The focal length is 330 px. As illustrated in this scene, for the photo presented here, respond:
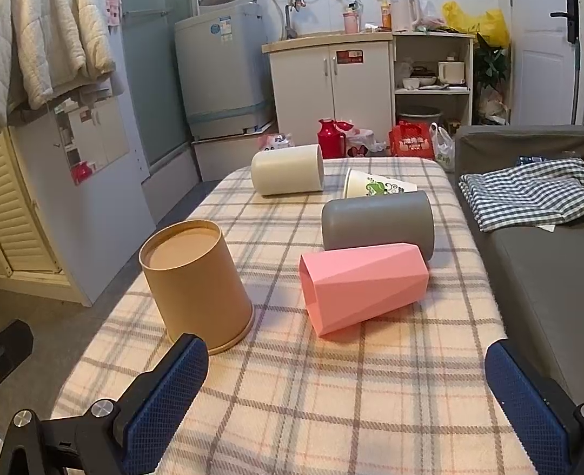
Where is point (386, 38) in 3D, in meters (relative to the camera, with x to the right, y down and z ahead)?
(0.473, -1.102, 1.544)

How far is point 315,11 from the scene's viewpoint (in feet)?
6.10

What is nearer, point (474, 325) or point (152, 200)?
point (474, 325)

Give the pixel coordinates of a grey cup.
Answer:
[377, 225]

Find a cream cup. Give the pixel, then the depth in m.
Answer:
(287, 170), 0.472 m

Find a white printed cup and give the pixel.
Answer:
(375, 186)

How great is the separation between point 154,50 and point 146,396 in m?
2.04

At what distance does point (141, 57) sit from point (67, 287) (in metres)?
1.21

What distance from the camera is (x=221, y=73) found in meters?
1.75

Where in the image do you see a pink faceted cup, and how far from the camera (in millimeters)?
(363, 288), 238 millimeters

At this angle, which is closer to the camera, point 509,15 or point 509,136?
point 509,136

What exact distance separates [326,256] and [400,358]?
97mm

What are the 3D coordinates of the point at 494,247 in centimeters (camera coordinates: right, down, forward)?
(45.6, 2.2, 65.7)

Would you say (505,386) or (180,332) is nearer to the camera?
(505,386)

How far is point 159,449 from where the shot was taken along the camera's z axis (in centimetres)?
7.2

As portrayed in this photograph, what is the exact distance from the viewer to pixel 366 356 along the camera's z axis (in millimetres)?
238

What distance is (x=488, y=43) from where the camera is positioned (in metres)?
1.48

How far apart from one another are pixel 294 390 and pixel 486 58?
209.2cm

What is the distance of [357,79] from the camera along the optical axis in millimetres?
1711

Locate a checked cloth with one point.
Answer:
(549, 196)

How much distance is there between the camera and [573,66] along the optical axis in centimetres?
90.6

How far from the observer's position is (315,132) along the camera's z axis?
6.330 ft
